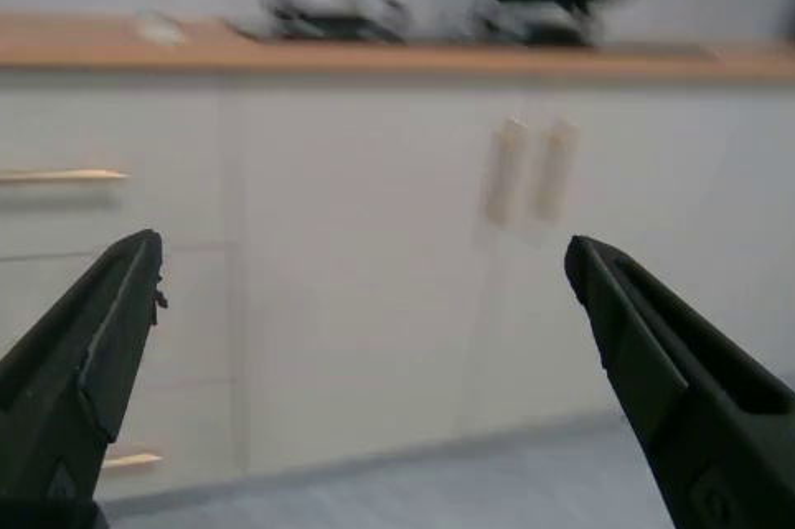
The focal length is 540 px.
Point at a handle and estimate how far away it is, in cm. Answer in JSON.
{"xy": [503, 175], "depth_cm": 85.0}
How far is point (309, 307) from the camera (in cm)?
86.8
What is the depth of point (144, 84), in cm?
62.9
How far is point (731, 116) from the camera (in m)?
0.919
